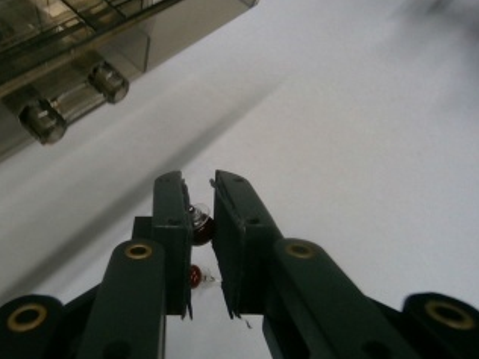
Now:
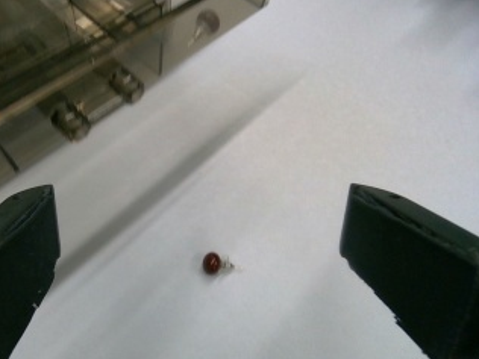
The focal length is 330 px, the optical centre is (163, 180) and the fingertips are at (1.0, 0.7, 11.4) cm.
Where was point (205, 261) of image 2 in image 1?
[185, 274]
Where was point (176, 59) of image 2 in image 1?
[161, 56]
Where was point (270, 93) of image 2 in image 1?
[252, 96]
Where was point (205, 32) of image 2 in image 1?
[194, 28]
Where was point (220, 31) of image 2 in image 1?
[210, 28]
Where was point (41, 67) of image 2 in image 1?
[7, 55]
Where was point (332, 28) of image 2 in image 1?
[314, 33]
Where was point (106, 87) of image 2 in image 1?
[86, 83]
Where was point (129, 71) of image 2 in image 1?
[113, 67]
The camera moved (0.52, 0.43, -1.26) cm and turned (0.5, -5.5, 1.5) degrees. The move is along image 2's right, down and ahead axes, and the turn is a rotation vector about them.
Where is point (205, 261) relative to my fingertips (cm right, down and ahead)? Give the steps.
In image 1: (185, 274)
Lens distortion: small
With the camera's turn undone = (185, 274) rotated by (-0.5, 5.5, -1.5) degrees = (220, 277)
Parallax in y = 277 − 261 = 16 px
Pixels from centre = 277 − 180 = 97 px
Depth = (focal length × move down − pixels from centre × move ahead) / parallax = (330 × 0.43 − 97 × (-1.26)) / 16 = (141.9 − (-122.22)) / 16 = 264.12 / 16 = 16.5 cm
Right of the camera = (x − centre x) × depth / focal length = (205 − 163) × 16.5 / 330 = 2.1 cm
Down from the camera = (y − centre y) × depth / focal length = (261 − 180) × 16.5 / 330 = 4.0 cm
Offset = (right, down, depth) − fingertips = (2.1, 4.0, 16.5) − (1.0, 0.7, 11.4) = (1.1, 3.3, 5.1) cm
Would the fingertips close on that exact spot? no
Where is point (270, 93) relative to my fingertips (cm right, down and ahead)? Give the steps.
In image 1: (252, 96)
Lens distortion: small
With the camera's turn undone = (252, 96) rotated by (-0.5, 5.5, -1.5) degrees = (284, 94)
Parallax in x = 284 − 270 = 14 px
Pixels from centre = 284 − 163 = 121 px
Depth = (focal length × move right − pixels from centre × move ahead) / parallax = (330 × 0.52 − 121 × (-1.26)) / 14 = (171.6 − (-152.46)) / 14 = 324.06 / 14 = 23.1 cm
Right of the camera = (x − centre x) × depth / focal length = (270 − 163) × 23.1 / 330 = 7.5 cm
Down from the camera = (y − centre y) × depth / focal length = (93 − 180) × 23.1 / 330 = -6.1 cm
Offset = (right, down, depth) − fingertips = (7.5, -6.1, 23.1) − (1.0, 0.7, 11.4) = (6.5, -6.8, 11.7) cm
Would the fingertips close on that exact spot? no
